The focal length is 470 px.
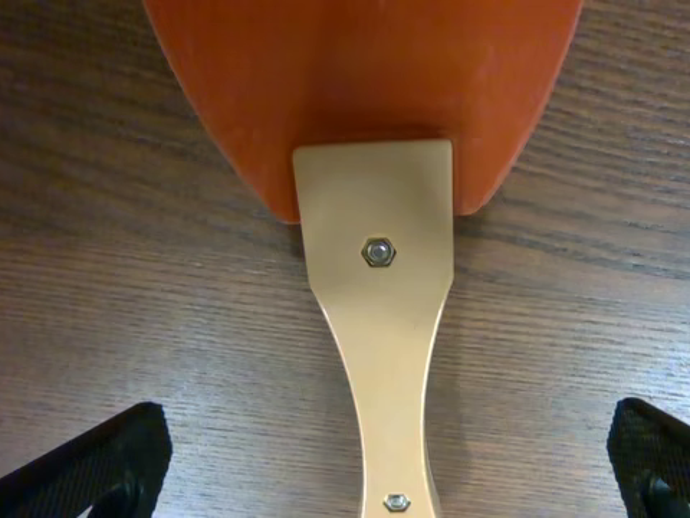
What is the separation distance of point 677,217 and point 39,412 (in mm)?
197

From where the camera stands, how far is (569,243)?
0.116 meters

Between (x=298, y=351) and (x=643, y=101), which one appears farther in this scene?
(x=298, y=351)

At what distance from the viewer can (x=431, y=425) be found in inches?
5.53

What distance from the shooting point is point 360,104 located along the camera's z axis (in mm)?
99

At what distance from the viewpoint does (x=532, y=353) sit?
0.128 meters

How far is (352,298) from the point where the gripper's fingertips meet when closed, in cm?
3.0

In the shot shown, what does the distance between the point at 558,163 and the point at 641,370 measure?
0.219 feet

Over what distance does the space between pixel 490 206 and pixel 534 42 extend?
0.039m

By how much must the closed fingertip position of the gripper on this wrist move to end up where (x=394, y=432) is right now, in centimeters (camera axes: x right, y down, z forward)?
(0.4, 1.2, 2.8)

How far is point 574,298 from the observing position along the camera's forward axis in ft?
0.397

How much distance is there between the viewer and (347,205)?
10.2 cm

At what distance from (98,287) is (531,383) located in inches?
5.00

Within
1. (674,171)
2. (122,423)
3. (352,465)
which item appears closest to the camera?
(122,423)

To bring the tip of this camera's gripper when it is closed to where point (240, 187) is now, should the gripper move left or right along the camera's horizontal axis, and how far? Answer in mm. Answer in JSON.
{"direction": "left", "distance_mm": 35}

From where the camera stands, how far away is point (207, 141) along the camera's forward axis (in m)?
0.120

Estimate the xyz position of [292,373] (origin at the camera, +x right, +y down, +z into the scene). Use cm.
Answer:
(-1.5, 3.4, 14.1)

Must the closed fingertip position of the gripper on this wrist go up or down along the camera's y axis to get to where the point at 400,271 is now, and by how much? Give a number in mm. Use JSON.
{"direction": "up", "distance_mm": 31}

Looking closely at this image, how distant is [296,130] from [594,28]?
7.0 centimetres

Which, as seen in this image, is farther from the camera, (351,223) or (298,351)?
(298,351)

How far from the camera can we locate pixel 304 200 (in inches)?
4.07

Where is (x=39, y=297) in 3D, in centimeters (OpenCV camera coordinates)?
(-8.7, 1.1, 14.3)

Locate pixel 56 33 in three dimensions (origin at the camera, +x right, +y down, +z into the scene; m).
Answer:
(-0.067, -0.053, 0.116)

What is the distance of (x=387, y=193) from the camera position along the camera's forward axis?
0.329 feet

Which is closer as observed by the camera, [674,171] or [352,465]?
[674,171]

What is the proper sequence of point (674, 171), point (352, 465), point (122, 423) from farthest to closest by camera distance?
point (352, 465)
point (674, 171)
point (122, 423)
